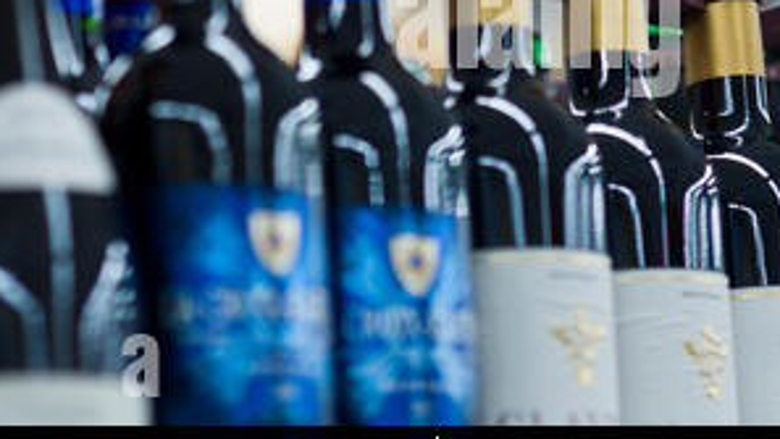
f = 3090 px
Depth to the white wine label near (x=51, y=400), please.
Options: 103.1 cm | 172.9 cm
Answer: 103.1 cm
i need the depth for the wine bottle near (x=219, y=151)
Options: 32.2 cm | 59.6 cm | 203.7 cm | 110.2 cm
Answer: 110.2 cm
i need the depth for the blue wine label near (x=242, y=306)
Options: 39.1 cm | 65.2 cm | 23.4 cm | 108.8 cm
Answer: 108.8 cm
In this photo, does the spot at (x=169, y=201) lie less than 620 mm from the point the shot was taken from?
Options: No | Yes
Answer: No
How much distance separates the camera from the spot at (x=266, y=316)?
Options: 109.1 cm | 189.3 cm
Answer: 109.1 cm
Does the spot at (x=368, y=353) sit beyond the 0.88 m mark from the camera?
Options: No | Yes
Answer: Yes
